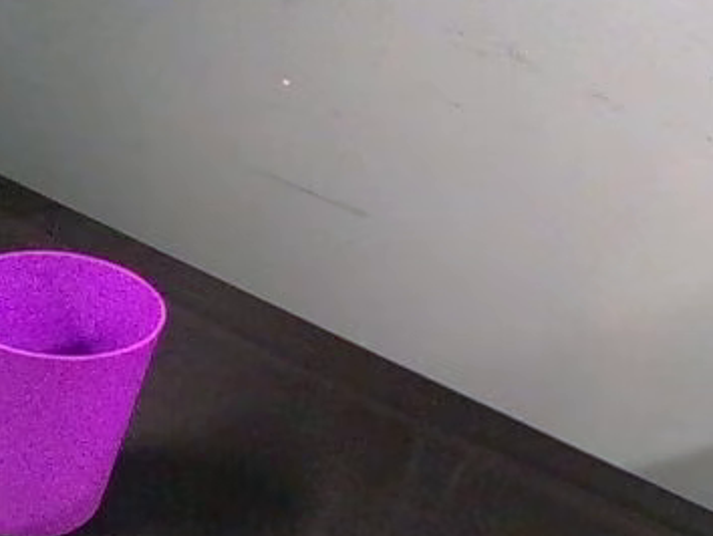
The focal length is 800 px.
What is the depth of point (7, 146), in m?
0.87
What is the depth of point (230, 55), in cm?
75.0
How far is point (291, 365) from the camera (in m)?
0.42
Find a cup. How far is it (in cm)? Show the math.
Location: (51, 331)
Endpoints: (49, 250), (77, 527)
Apparent size = √((77 - 49)² + (527 - 250)²) = 278 px
Real size ≈ 9.7 cm
Distance from the camera = focal length × real size / apparent size = 800 × 9.7 / 278 = 27.9 cm
